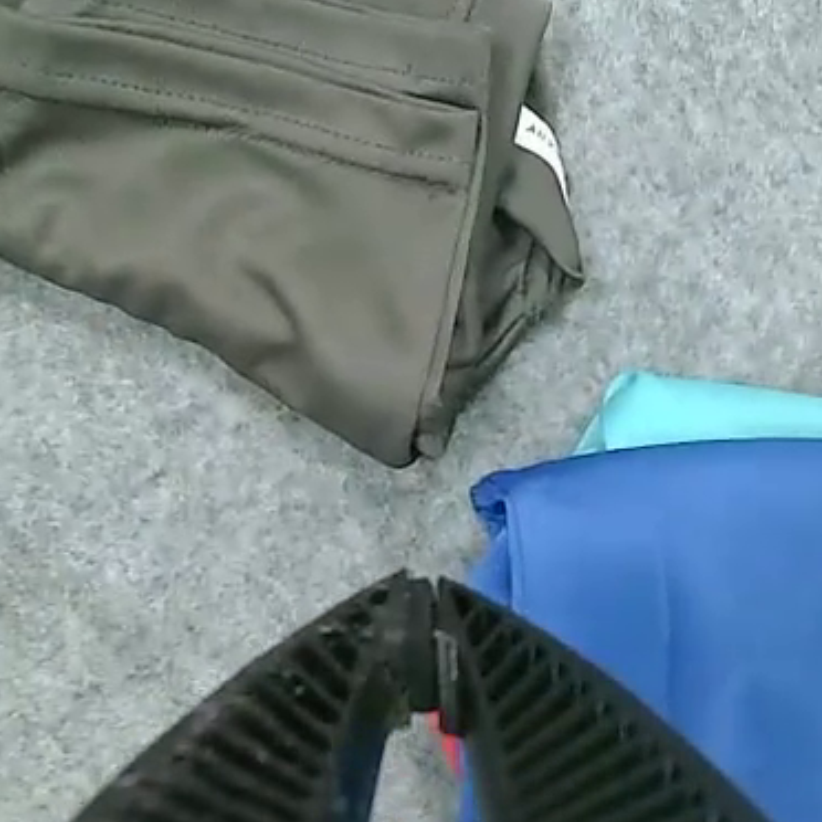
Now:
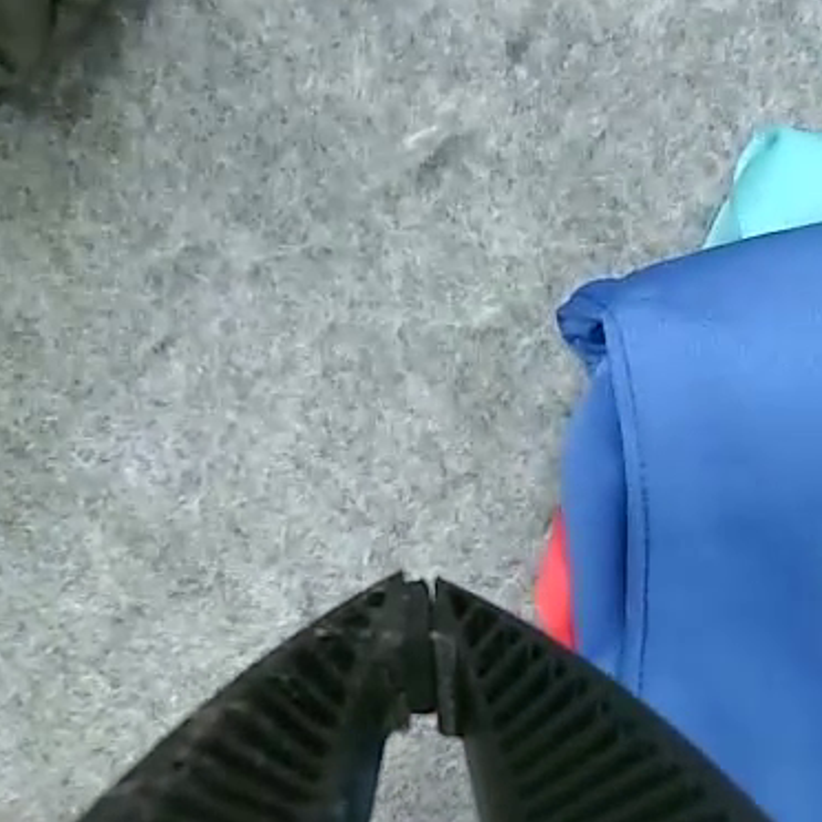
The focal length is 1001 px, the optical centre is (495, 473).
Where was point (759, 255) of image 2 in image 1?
[619, 464]
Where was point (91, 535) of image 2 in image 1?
[70, 622]
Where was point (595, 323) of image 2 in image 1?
[497, 501]
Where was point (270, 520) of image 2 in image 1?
[219, 622]
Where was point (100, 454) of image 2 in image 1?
[89, 556]
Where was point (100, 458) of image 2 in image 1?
[88, 559]
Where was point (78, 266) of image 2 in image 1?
[99, 408]
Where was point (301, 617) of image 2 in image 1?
hidden
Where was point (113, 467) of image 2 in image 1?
[98, 567]
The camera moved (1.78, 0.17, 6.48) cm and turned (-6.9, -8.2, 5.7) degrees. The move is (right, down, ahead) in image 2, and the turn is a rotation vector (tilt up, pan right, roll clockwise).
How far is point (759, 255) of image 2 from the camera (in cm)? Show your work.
Match in image 1: (619, 464)
Lens distortion: small
Corrected for the turn = (619, 464) rotated by (6.9, 8.2, -5.7) degrees = (762, 321)
Disparity in y = 321 − 255 = 66 px
Pixels from centre = 321 − 473 = -152 px
Depth = (focal length × move down − pixels from centre × move ahead) / disparity = (1001 × 0.17 − (-152) × 6.48) / 66 = (170.17 − (-984.96)) / 66 = 1155.13 / 66 = 17.5 cm
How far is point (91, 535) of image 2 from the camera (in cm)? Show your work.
Match in image 1: (70, 622)
Lens distortion: small
Corrected for the turn = (70, 622) rotated by (6.9, 8.2, -5.7) degrees = (244, 528)
Disparity in x = 244 − 91 = 153 px
Pixels from centre = 244 − 495 = -251 px
Depth = (focal length × move right − pixels from centre × move ahead) / disparity = (1001 × 1.78 − (-251) × 6.48) / 153 = (1781.78 − (-1626.48)) / 153 = 3408.26 / 153 = 22.3 cm
